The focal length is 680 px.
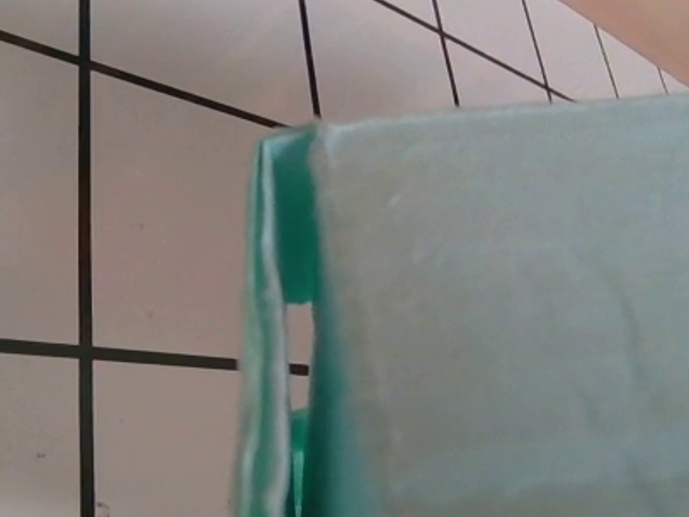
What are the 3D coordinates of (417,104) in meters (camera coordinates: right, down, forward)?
(0.035, -0.075, 0.344)

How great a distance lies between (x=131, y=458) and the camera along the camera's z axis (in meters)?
0.18

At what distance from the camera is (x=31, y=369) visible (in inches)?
6.74

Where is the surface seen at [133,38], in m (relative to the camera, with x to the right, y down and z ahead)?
(-0.075, -0.078, 0.240)

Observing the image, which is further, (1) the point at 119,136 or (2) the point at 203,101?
(2) the point at 203,101

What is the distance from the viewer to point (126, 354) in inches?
7.51

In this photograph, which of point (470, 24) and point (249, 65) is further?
point (470, 24)

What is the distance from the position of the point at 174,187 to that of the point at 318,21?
13.2cm

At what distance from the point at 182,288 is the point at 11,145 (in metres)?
0.07

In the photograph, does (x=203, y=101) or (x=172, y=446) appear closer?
(x=172, y=446)

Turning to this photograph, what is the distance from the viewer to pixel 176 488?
18.4 centimetres

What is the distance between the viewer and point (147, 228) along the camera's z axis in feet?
0.70

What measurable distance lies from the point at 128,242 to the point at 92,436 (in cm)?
6.2

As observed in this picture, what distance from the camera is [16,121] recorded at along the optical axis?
198mm

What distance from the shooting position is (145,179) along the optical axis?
0.722 ft

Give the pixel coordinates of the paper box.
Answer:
(569, 420)

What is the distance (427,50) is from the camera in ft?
1.22

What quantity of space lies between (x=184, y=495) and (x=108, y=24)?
16.2cm
